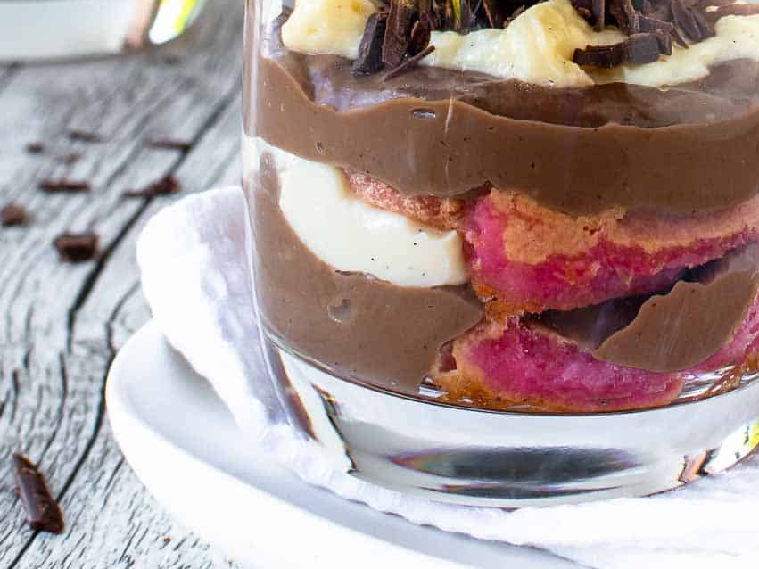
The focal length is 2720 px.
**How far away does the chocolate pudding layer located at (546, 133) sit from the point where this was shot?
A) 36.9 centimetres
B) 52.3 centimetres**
A) 36.9 centimetres

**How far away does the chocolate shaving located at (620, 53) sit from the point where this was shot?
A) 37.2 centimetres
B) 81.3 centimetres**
A) 37.2 centimetres

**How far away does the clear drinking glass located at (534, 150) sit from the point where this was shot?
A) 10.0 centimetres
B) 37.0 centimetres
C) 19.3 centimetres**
B) 37.0 centimetres

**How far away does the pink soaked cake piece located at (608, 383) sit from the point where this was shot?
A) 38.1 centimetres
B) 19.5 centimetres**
A) 38.1 centimetres

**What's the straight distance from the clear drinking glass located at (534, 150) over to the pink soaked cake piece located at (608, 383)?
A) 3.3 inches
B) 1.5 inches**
B) 1.5 inches

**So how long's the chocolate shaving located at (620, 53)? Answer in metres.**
0.012 metres

